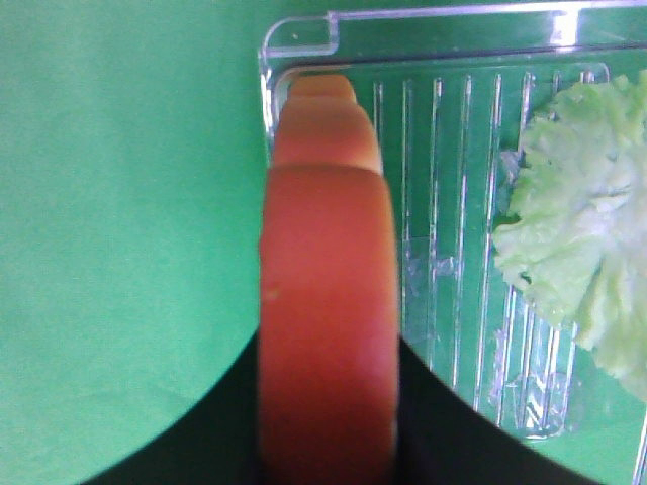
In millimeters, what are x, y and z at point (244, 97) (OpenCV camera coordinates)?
(-29, -45, 185)

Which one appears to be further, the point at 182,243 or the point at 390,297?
the point at 182,243

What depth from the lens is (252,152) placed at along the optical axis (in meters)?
0.191

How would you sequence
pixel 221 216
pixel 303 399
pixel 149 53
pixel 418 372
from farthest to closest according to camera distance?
pixel 221 216
pixel 149 53
pixel 418 372
pixel 303 399

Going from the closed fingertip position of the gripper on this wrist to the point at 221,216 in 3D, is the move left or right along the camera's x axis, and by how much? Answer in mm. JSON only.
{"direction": "left", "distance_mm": 40}

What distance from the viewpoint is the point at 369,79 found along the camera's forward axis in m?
0.185

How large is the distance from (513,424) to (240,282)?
147 mm

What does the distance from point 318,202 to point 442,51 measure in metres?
0.138

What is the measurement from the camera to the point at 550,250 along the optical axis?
0.203m

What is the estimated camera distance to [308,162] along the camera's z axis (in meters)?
0.073

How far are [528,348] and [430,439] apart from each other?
0.581 feet

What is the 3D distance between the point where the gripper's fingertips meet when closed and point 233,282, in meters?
0.095

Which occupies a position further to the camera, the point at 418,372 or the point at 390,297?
the point at 418,372

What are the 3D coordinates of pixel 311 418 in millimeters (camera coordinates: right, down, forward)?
(-1, 25, 64)

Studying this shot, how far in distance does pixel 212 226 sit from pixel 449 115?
0.335 ft

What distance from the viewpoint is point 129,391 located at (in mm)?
222

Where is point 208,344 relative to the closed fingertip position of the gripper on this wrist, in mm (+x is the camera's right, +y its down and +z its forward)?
(-49, 22, 96)

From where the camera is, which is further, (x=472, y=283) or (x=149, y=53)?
(x=472, y=283)

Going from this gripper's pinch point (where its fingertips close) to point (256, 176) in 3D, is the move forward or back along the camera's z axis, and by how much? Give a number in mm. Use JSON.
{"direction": "forward", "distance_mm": 74}

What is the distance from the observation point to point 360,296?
0.064m

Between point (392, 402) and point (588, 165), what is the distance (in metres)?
0.162

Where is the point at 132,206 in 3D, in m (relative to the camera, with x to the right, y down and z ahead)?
(-0.074, -0.005, 0.195)

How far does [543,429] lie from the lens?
0.791 feet

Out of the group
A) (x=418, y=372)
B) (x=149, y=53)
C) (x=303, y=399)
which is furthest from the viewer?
(x=149, y=53)

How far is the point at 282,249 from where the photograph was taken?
6.4 centimetres

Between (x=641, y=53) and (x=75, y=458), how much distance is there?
29.2cm

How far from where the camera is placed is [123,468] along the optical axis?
0.063 m
